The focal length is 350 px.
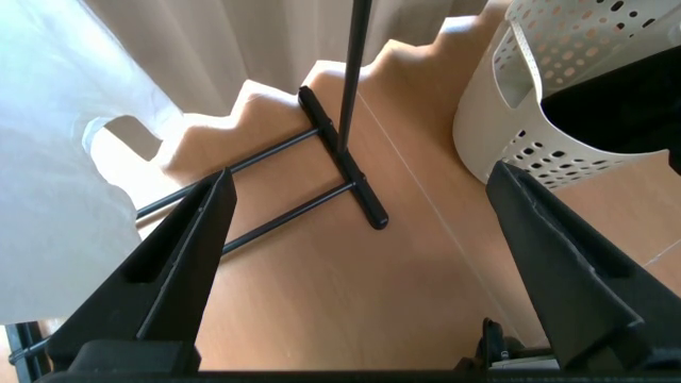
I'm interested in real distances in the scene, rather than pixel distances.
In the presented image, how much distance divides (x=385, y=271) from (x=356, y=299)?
0.297 feet

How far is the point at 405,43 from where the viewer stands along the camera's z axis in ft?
3.22

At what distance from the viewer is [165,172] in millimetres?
846

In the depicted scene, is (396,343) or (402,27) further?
(402,27)

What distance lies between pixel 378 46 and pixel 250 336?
0.78m

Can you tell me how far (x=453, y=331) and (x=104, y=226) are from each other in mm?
691

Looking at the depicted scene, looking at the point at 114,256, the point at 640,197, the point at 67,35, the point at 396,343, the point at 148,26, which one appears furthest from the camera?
the point at 640,197

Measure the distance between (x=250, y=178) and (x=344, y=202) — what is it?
0.24 meters

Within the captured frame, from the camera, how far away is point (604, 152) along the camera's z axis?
0.53m

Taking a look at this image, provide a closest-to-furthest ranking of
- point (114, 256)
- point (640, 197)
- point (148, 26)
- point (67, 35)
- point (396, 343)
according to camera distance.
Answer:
point (67, 35) → point (114, 256) → point (148, 26) → point (396, 343) → point (640, 197)

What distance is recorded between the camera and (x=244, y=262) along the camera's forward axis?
78.7 centimetres

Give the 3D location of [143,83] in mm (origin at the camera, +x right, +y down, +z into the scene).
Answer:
(-231, -130, 408)

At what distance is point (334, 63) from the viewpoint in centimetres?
95.5

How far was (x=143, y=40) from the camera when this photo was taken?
563 mm

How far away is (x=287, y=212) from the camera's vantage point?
0.82 m

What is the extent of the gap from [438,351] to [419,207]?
0.32 m

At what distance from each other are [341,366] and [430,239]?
34.4 centimetres

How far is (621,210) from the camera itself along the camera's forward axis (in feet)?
2.84

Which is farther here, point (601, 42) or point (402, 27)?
point (402, 27)

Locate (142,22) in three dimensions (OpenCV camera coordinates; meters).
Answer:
(-0.301, -0.261, 0.527)

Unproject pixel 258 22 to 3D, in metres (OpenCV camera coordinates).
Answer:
(-0.157, -0.336, 0.681)

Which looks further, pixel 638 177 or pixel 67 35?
pixel 638 177

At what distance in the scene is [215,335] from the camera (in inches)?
29.02
